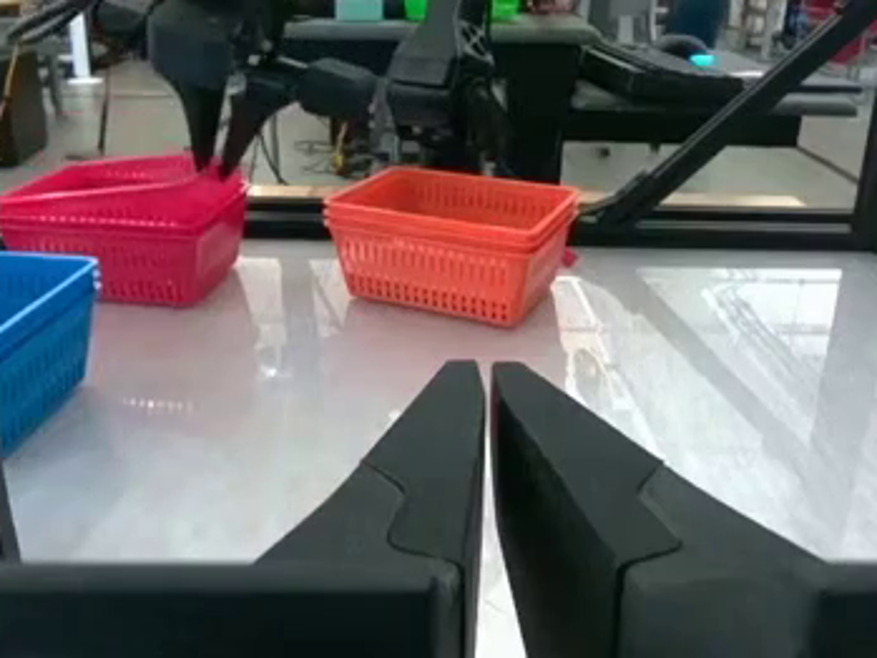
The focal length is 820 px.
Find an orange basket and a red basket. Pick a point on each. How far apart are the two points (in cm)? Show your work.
Orange basket: at (451, 237), depth: about 52.4 cm
Red basket: at (184, 232), depth: about 53.2 cm
Offset in the image plane: about 17.4 cm
Depth offset = 53.2 - 52.4 = 0.8 cm
Distance = sqrt(offset in the image plane^2 + depth offset^2) = sqrt(17.4^2 + 0.8^2) = 17.4 cm
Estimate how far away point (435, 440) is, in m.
0.078
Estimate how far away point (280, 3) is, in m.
0.505
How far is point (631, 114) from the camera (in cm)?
101.5
